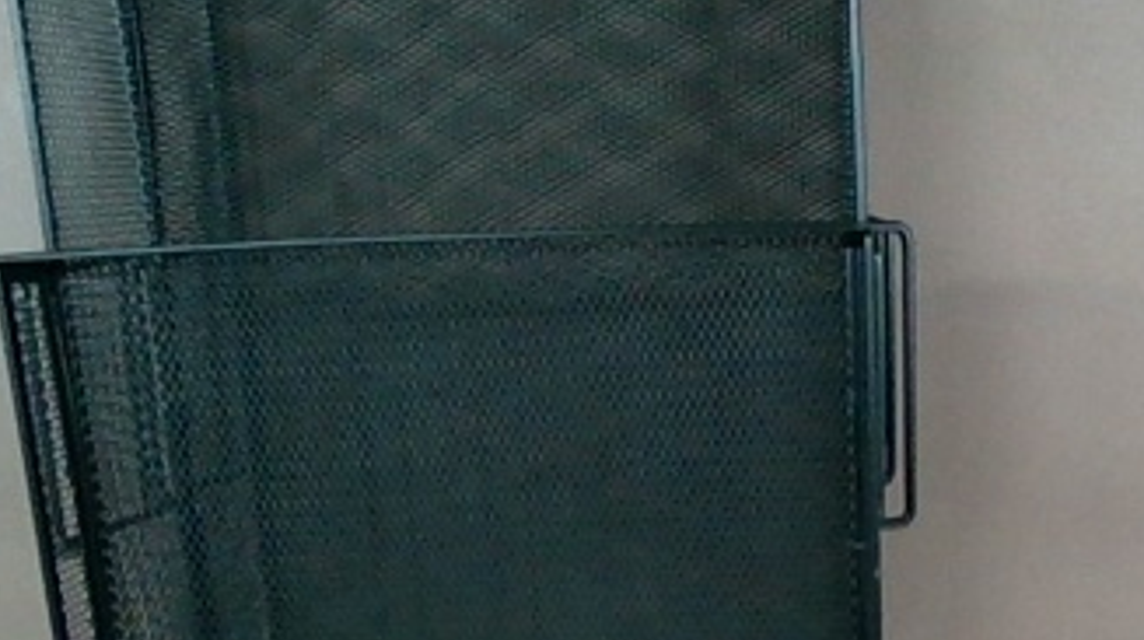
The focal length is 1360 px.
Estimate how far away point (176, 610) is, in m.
0.471
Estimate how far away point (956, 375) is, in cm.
53.2
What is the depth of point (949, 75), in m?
0.509
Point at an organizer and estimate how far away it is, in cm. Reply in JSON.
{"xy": [460, 323], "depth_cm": 52.5}
